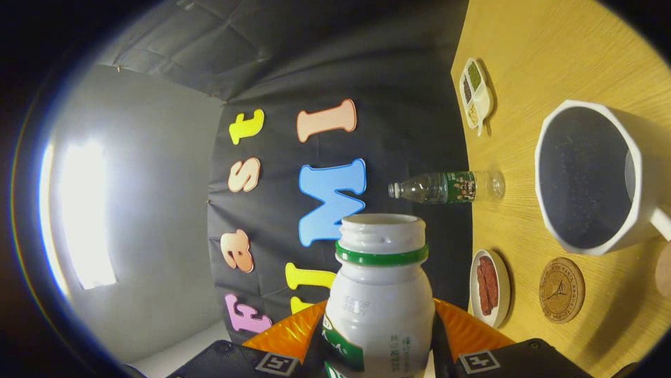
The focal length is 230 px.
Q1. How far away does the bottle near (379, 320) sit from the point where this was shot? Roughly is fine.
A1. 8 centimeters.

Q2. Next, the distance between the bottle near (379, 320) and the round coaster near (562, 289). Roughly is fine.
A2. 23 centimeters.

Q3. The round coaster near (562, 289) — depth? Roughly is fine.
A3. 13 centimeters.

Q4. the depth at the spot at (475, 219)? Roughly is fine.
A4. 52 centimeters.

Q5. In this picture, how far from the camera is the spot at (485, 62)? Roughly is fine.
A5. 36 centimeters.

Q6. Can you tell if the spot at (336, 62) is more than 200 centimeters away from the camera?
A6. No.

